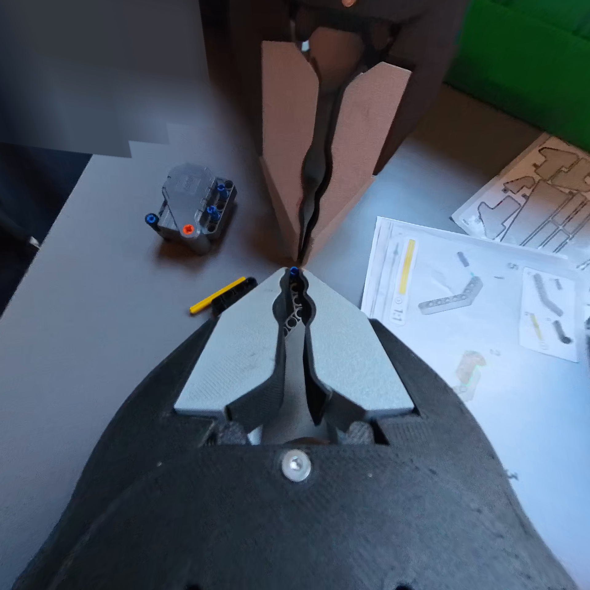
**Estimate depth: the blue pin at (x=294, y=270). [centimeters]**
About 14 cm

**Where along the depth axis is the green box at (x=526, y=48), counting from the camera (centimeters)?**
About 15 cm

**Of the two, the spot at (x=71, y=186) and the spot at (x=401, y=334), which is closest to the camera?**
The spot at (x=401, y=334)

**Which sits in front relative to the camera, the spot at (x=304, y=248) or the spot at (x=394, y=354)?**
The spot at (x=394, y=354)

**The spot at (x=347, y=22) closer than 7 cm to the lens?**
Nope

